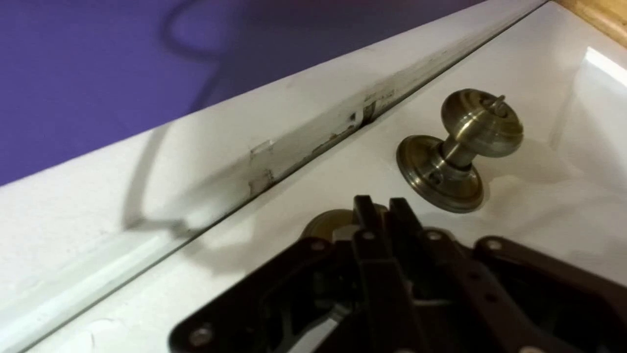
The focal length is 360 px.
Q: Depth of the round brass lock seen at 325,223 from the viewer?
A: Along the camera's viewing axis, the round brass lock seen at 325,223 is 7.2 inches out.
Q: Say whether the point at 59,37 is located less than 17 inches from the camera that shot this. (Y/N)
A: Y
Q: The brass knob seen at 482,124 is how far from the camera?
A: The depth of the brass knob seen at 482,124 is 8.2 inches.
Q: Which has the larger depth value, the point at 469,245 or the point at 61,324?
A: When the point at 469,245 and the point at 61,324 are compared by camera distance, the farther is the point at 469,245.
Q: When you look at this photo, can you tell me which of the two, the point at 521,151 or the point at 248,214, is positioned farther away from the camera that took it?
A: Of the point at 521,151 and the point at 248,214, the camera is farther from the point at 521,151.
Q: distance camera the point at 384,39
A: The point at 384,39 lies at roughly 14.2 inches from the camera.
